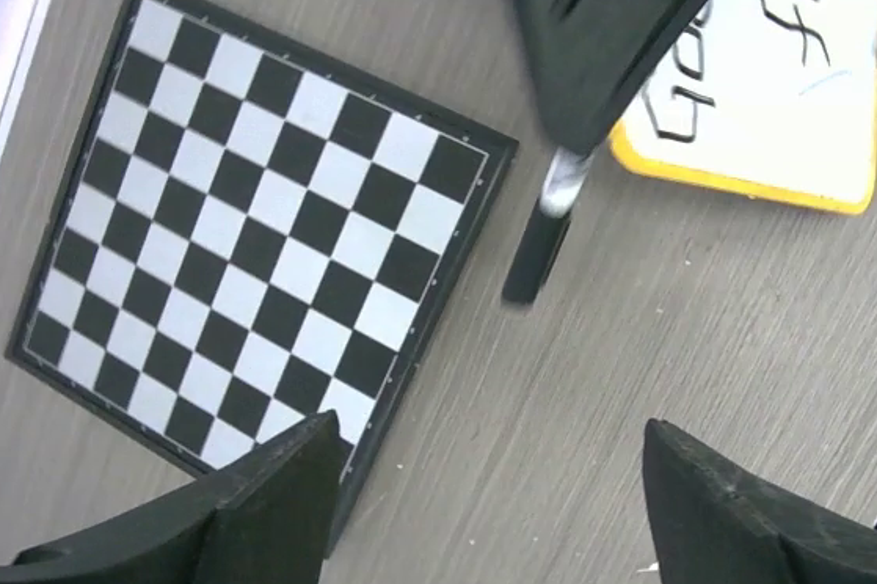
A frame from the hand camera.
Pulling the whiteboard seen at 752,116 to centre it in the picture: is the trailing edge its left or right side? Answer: right
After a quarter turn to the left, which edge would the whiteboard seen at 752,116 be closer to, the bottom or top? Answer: top
